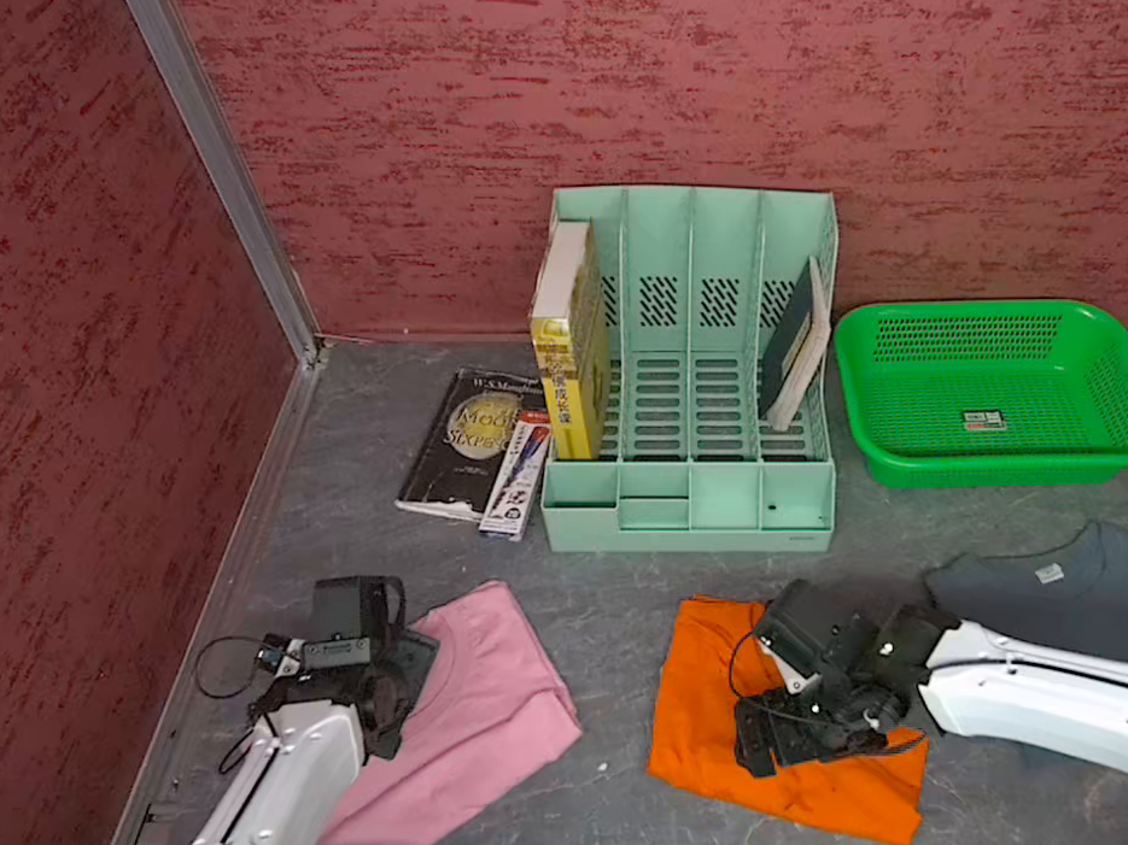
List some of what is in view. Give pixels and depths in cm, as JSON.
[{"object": "green plastic basket", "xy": [937, 395], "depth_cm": 117.1}, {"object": "thin book in organizer", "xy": [796, 353], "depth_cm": 103.2}, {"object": "black book with gold emblem", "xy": [454, 468], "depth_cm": 106.8}, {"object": "white red blue booklet", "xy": [519, 471], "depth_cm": 104.7}, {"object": "yellow book", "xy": [573, 345], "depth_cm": 89.7}, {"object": "mint green file organizer", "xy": [720, 345], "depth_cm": 117.2}]
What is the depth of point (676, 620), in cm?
94.7
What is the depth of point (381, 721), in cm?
65.2
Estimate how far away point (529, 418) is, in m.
1.097
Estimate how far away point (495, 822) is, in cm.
83.2
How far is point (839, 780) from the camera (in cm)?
84.1
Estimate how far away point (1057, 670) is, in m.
0.537
